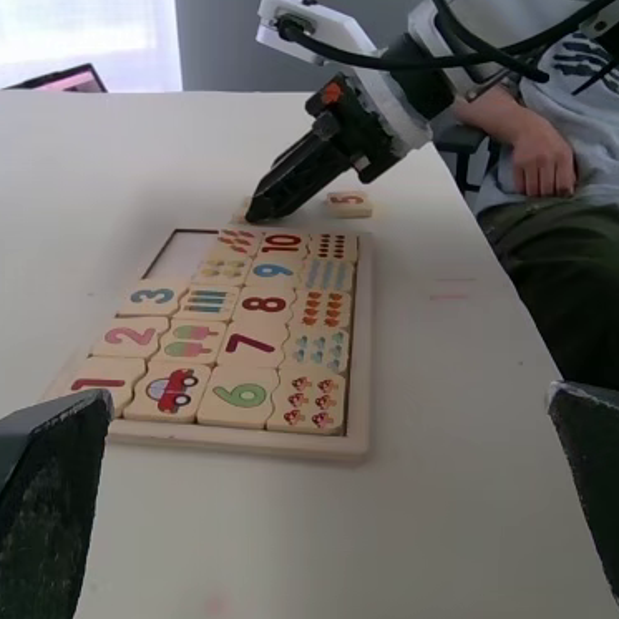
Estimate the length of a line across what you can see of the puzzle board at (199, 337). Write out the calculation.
Physical span ≈ 12.4 cm
Edges: (98, 332), (370, 348)
Span in pixels = √((370 - 98)² + (348 - 332)²) = 272 px
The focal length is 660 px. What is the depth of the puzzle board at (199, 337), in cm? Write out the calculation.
Depth = focal length · physical span / span in pixels = 660 · 12.4 / 272 = 30.1 cm
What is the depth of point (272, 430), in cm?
24.4
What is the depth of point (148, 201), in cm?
45.7
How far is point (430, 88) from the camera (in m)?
0.36
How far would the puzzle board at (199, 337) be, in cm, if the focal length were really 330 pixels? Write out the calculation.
Depth = focal length · physical span / span in pixels = 330 · 12.4 / 272 = 15.0 cm
